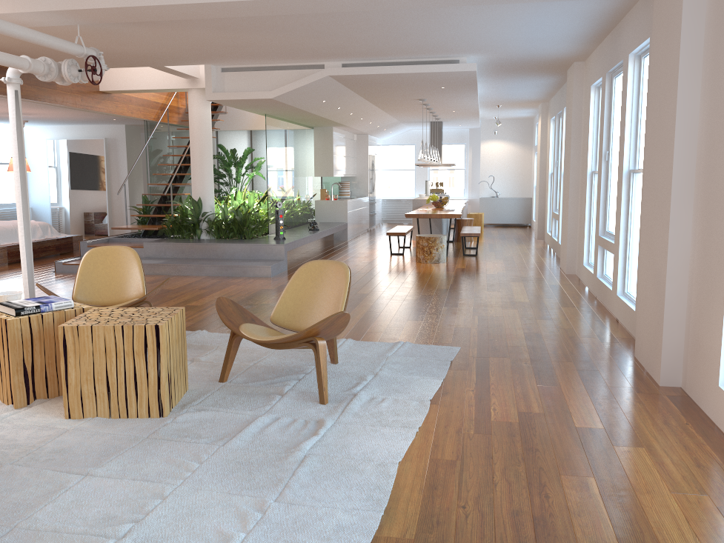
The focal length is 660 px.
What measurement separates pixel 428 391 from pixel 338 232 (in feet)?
31.2

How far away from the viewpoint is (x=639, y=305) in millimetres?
4625

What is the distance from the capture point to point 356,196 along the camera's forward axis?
612 inches

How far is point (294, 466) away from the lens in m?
2.94

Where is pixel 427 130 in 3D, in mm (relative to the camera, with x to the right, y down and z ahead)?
(1779, -3816, 17694)

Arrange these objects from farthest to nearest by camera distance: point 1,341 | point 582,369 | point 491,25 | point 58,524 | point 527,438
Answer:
point 491,25, point 582,369, point 1,341, point 527,438, point 58,524

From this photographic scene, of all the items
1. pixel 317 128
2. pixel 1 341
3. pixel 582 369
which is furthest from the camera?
pixel 317 128

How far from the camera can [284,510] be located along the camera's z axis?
2.56 metres

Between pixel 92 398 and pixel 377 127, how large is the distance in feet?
39.0

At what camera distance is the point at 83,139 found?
44.0ft

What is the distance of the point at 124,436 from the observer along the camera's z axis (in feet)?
10.8

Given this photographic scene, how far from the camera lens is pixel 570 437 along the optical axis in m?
3.27

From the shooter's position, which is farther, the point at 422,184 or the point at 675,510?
the point at 422,184

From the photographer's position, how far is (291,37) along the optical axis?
6.73 metres

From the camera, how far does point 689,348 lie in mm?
3892

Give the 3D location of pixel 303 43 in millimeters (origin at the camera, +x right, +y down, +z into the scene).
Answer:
(-627, -2444, 7034)

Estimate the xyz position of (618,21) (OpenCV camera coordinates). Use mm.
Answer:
(2376, -2321, 6068)

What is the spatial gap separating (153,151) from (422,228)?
5.31 meters

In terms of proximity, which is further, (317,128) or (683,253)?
(317,128)

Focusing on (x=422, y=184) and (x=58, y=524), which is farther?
(x=422, y=184)

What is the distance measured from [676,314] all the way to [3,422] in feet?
12.7

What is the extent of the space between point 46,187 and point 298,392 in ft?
39.2

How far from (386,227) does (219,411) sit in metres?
13.4
